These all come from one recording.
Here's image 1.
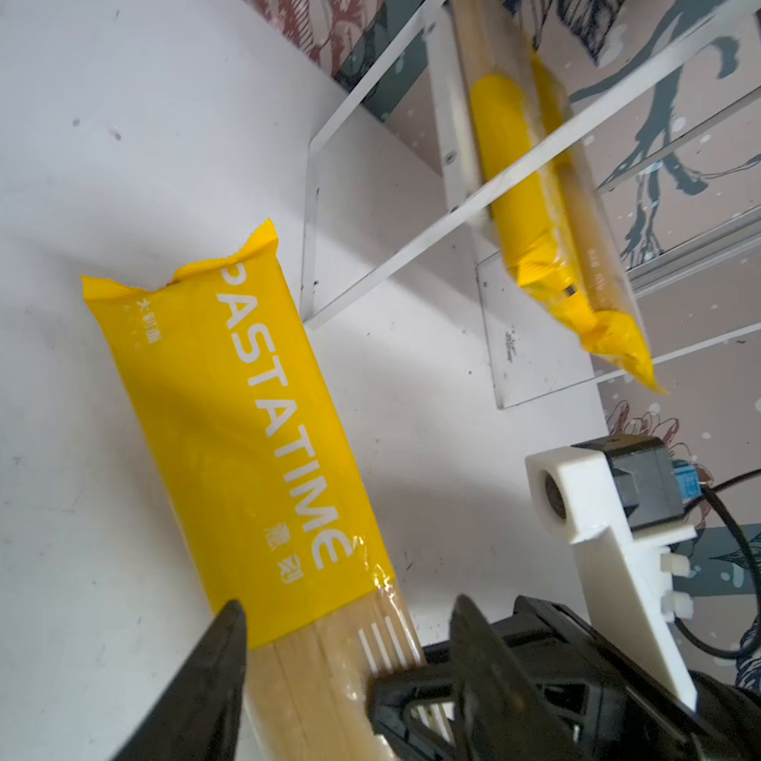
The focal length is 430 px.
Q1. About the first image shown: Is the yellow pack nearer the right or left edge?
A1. left

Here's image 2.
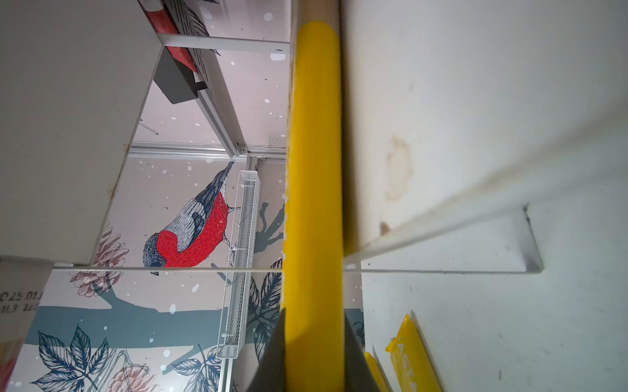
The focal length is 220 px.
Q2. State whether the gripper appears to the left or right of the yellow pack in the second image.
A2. left

